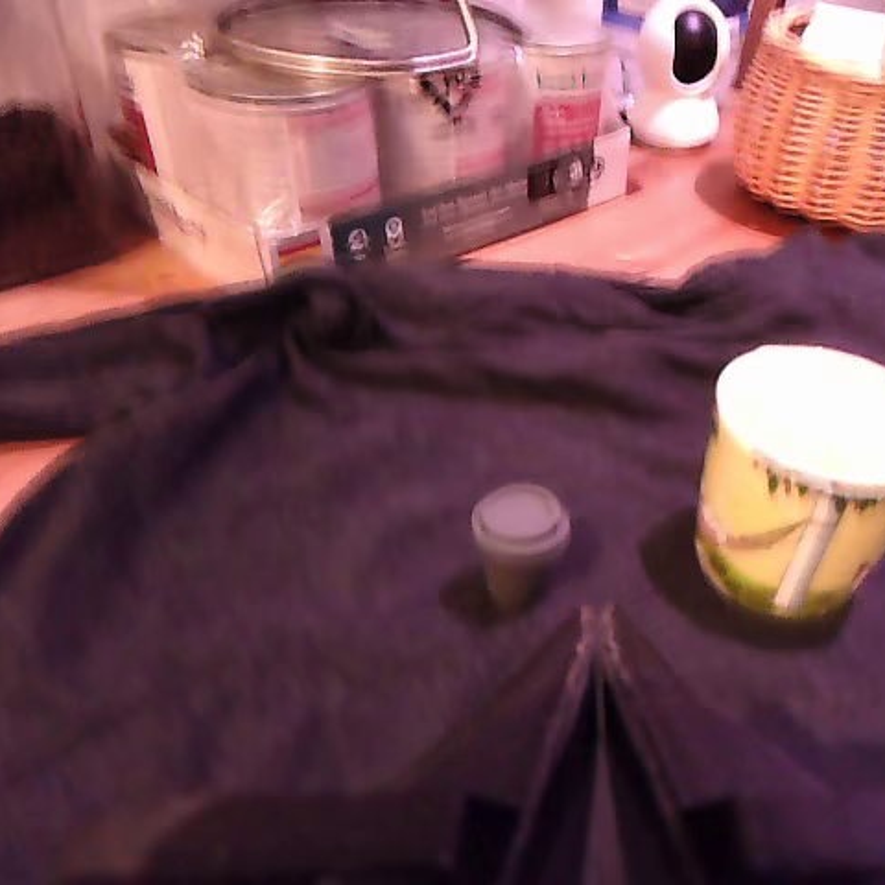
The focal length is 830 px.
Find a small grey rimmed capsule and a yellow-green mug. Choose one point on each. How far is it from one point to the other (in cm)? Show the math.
Small grey rimmed capsule: at (522, 539), depth ≈ 29.9 cm
Yellow-green mug: at (819, 482), depth ≈ 27.9 cm
Offset in the image plane ≈ 10.3 cm
Depth offset = 29.9 − 27.9 = 2.0 cm
Distance = √(offset in the image plane² + depth offset²) = √(10.3² + 2.0²) = 10.5 cm
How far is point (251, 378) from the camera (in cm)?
40.5
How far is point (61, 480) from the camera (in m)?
0.338
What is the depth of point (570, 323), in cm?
46.7
